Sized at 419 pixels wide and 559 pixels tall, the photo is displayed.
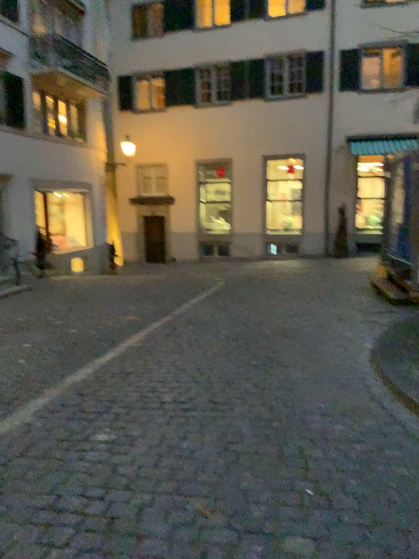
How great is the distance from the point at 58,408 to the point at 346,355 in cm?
268

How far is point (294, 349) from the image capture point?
4824 mm

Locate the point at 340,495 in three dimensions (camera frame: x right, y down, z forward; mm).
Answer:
(658, 1110, 2322)

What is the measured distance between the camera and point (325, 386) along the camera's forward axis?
3789 mm

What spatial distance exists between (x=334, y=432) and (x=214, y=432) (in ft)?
2.55

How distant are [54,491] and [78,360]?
247 centimetres

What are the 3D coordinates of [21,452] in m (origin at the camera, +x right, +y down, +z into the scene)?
(-1.15, 1.10, 2.86)

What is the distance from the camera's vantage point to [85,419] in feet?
10.9

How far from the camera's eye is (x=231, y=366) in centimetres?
439

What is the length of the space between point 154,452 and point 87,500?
1.82ft

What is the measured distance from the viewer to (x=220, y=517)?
2160 mm

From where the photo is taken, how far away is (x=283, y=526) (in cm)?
210

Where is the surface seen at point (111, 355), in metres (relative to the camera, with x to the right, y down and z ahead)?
(-1.03, 0.87, 4.92)

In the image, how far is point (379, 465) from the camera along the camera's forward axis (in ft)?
8.53

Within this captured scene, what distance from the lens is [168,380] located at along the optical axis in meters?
4.10

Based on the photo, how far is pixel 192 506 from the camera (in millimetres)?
2248

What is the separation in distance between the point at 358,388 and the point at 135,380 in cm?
189
